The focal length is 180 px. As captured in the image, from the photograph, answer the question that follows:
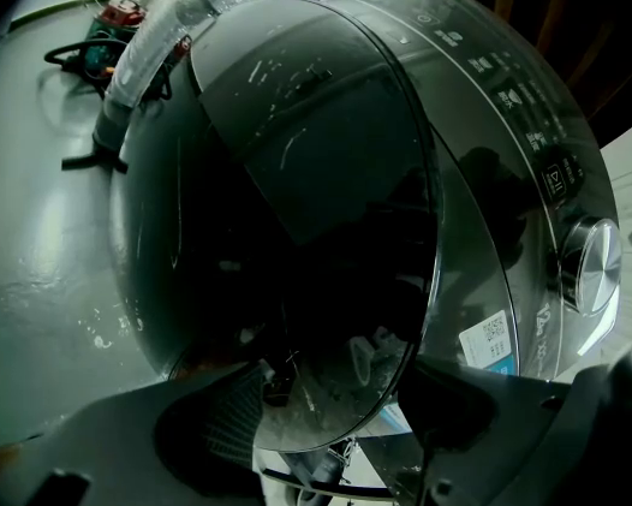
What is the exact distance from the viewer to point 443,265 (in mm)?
83

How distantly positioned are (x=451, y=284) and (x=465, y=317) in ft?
0.08

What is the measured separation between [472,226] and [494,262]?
0.078 ft

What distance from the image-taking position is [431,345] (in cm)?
8.8

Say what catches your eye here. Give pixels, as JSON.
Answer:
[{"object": "panel markings", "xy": [522, 99]}]

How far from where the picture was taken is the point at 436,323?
8.6cm

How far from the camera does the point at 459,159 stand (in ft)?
0.24

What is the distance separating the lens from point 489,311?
74mm

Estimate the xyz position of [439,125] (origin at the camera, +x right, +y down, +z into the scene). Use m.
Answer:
(0.062, -0.069, 0.074)

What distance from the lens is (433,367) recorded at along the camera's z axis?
0.05 metres

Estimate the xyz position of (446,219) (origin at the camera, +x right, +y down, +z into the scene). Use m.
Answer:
(0.066, -0.019, 0.080)

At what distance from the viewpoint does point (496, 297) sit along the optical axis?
72 mm

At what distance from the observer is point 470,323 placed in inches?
3.10
